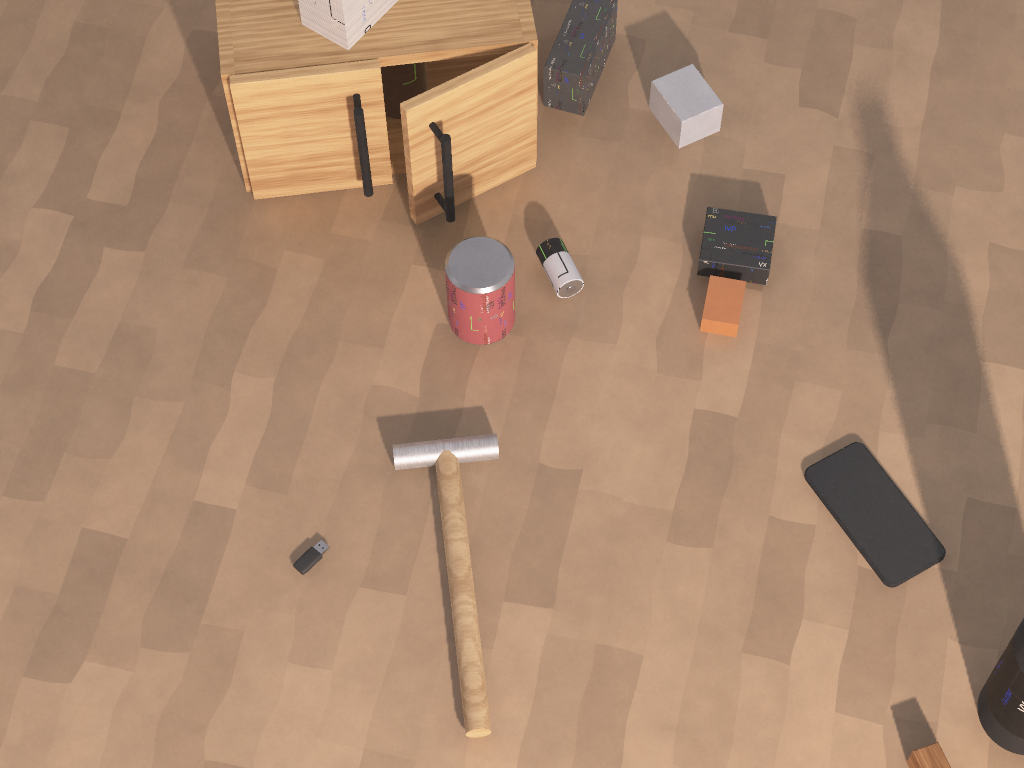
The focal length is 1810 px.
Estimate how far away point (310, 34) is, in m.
1.956
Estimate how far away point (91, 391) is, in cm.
196.9
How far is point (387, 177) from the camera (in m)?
2.094
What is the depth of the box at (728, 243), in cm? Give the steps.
Real size ~ 7.7 cm
Edges: (702, 240), (771, 250)
Size in the image = sqrt((771 - 702)**2 + (250 - 240)**2) = 70 px
Distance from the camera = focal length * real size / size in the image = 1810 * 7.7 / 70 = 199.1 cm
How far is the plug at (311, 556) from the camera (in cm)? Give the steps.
Real size ~ 4.0 cm
Edges: (298, 571), (325, 543)
Size in the image = sqrt((325 - 298)**2 + (571 - 543)**2) = 39 px
Distance from the camera = focal length * real size / size in the image = 1810 * 4.0 / 39 = 185.6 cm
